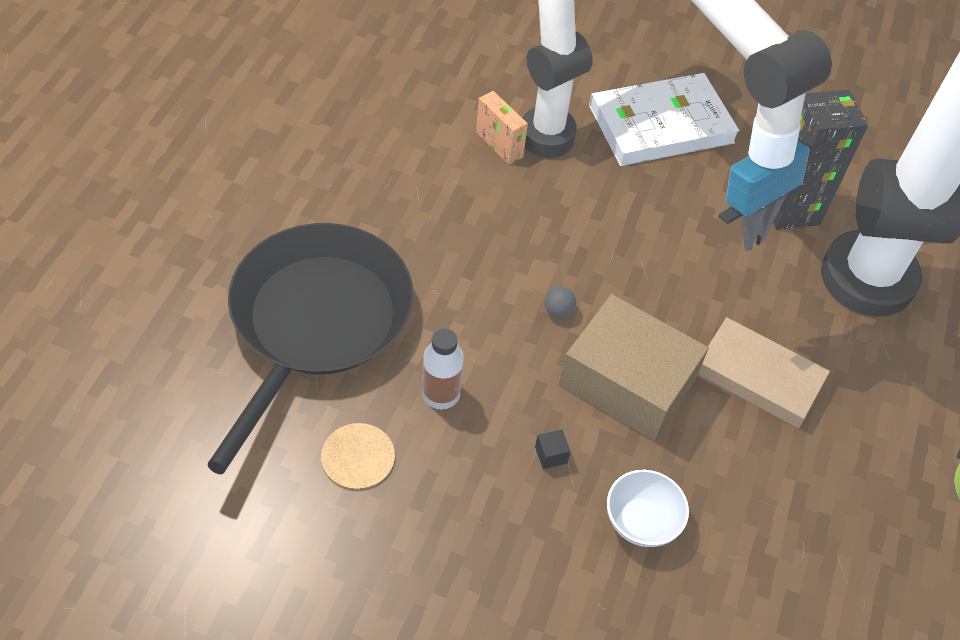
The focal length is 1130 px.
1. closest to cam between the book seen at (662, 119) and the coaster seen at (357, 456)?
Closer: the coaster
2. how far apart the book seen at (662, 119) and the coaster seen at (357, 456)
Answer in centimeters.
72 centimetres or so.
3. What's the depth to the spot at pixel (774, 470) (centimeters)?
About 142 centimetres.
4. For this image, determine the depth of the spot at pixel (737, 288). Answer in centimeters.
The spot at pixel (737, 288) sits about 158 centimetres away.
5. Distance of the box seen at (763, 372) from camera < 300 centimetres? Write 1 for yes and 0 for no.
1
